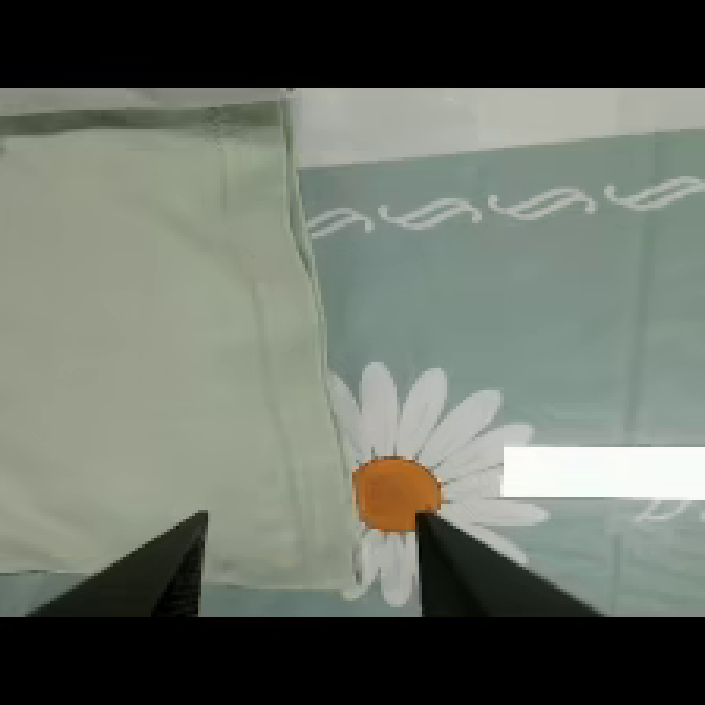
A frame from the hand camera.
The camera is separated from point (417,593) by 32.6 cm.
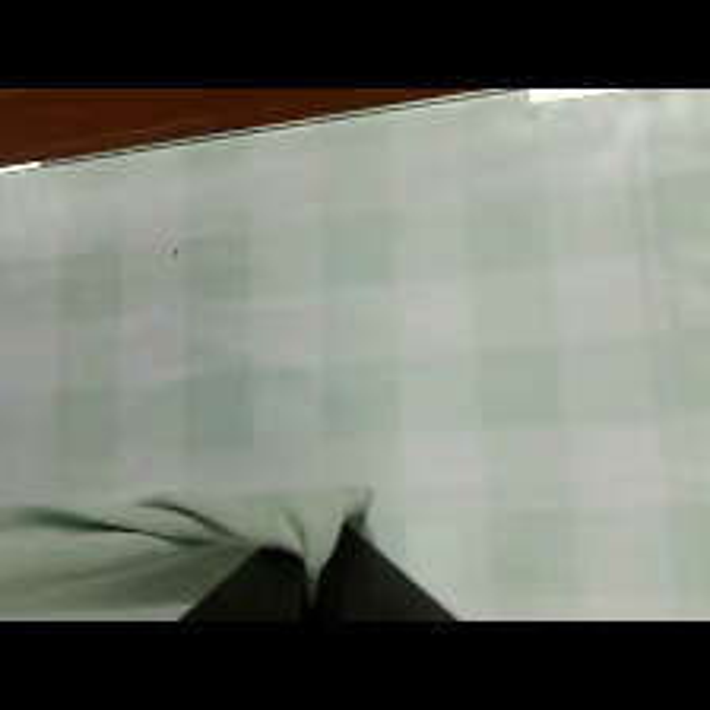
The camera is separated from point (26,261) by 44.0 cm.
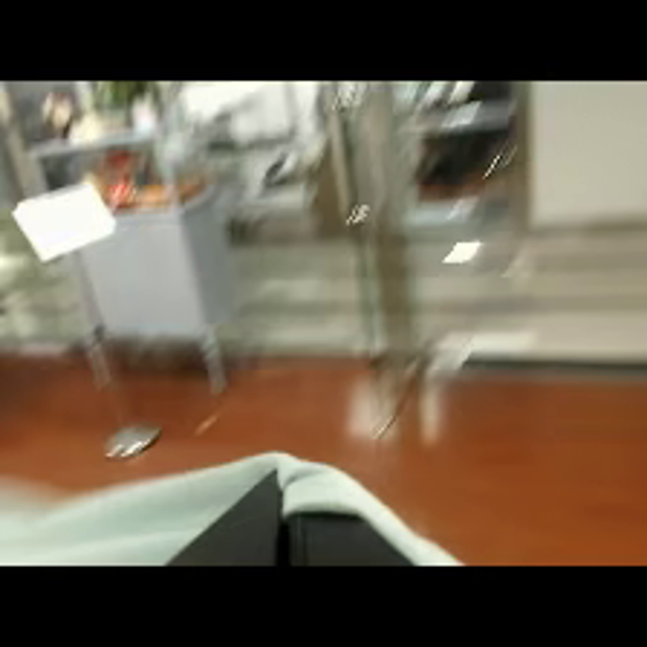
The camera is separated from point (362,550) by 13.8 cm.
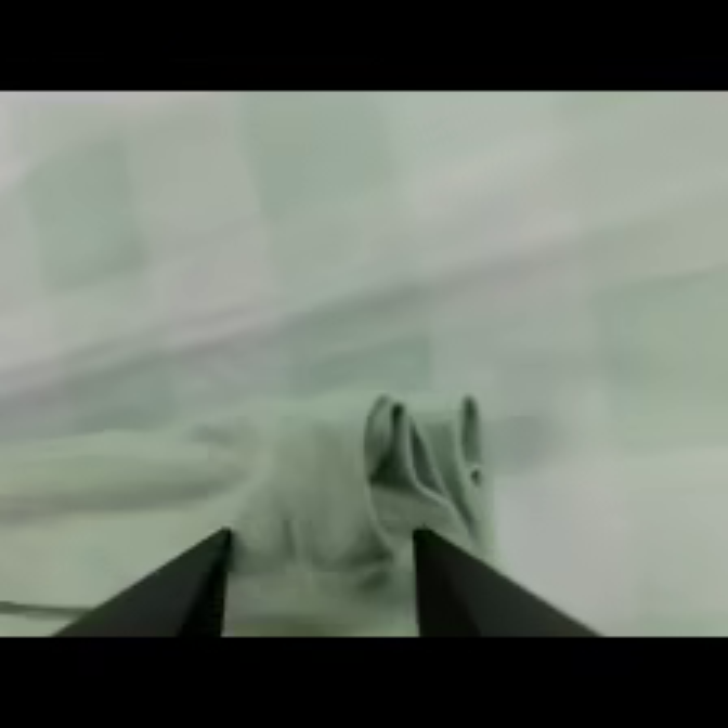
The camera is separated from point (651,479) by 17.1 cm.
